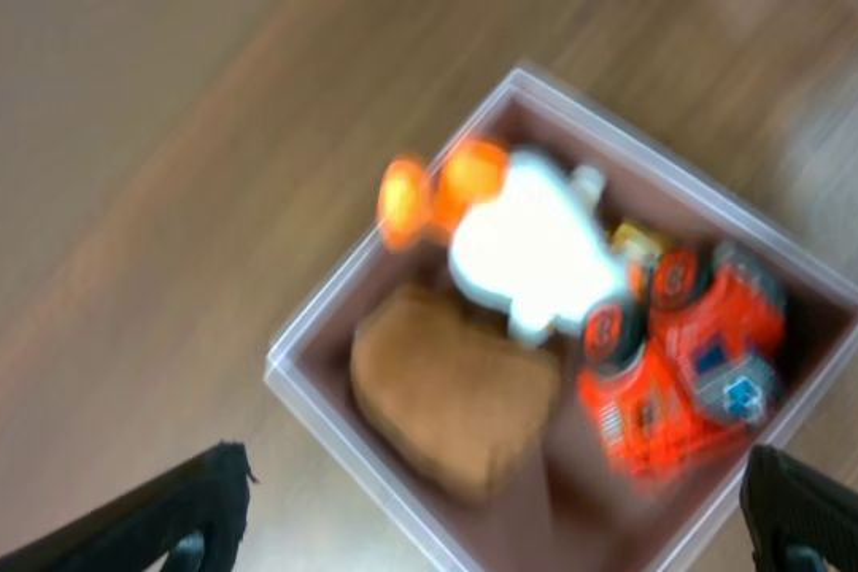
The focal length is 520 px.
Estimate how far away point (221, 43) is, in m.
0.422
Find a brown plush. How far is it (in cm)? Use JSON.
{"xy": [456, 390], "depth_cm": 24.1}
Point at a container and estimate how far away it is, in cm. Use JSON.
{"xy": [569, 521], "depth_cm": 28.9}
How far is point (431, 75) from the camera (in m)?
0.374
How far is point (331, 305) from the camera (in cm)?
25.6
